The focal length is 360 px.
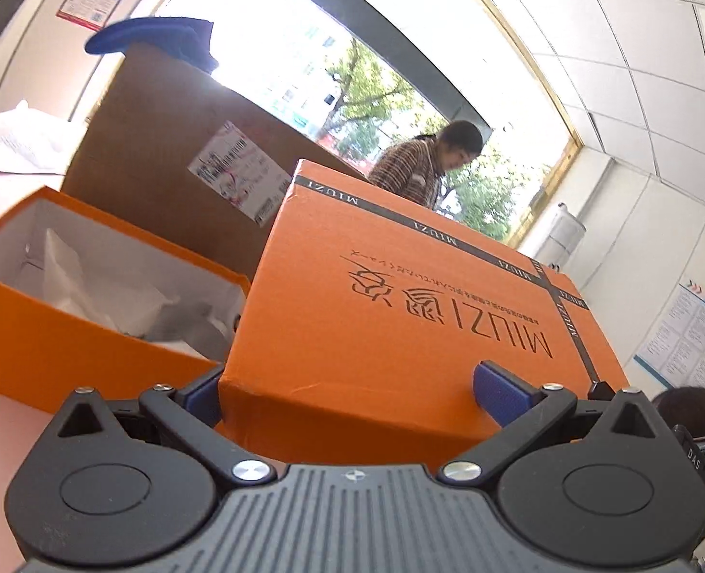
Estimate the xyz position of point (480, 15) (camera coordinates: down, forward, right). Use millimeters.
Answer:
(-2163, 2140, 1017)

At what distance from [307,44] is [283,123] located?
3.567 m

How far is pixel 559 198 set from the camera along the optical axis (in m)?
2.933

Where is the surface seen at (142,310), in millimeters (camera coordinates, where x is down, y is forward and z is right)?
(32, 415, -275)

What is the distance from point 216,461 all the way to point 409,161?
134.8 cm

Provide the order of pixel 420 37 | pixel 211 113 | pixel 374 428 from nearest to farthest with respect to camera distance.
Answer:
pixel 374 428, pixel 211 113, pixel 420 37

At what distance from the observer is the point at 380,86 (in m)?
3.664

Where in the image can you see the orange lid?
[394, 303]

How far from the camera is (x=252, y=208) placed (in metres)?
0.449

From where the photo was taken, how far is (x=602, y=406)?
8.1cm

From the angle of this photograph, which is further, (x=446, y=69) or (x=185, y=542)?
(x=446, y=69)

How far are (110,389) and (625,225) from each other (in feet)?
10.888

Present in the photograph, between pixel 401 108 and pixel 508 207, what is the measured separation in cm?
175.0

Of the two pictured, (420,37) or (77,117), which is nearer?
(77,117)

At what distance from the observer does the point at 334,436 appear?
4.13 inches

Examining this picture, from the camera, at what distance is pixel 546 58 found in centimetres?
204.9

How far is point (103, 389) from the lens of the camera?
0.752 ft

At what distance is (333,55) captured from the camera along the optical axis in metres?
3.266
